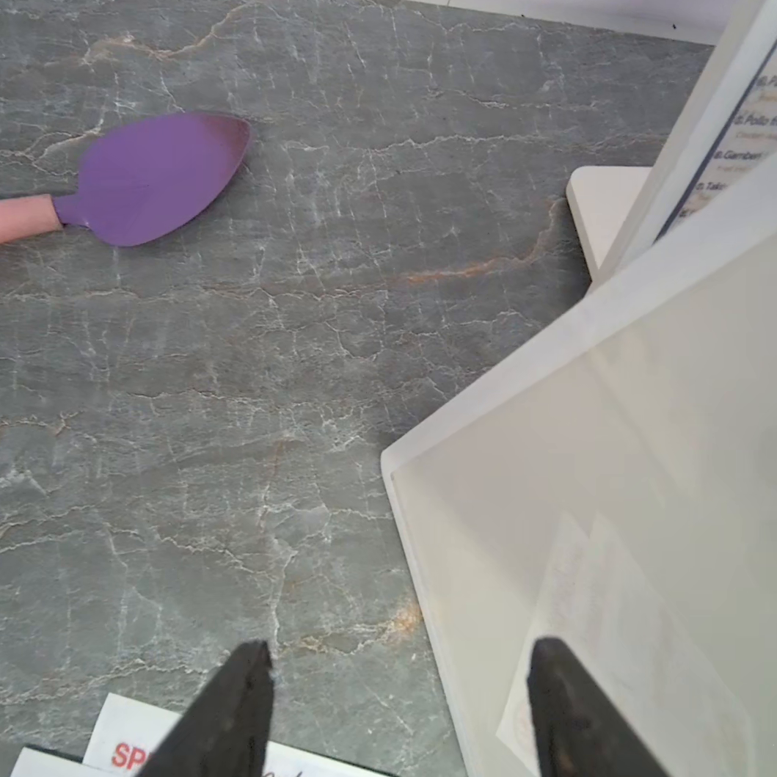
1. Does the purple trowel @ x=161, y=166 lie closer than 0.2m to the tips of the claw? Answer yes or no.
no
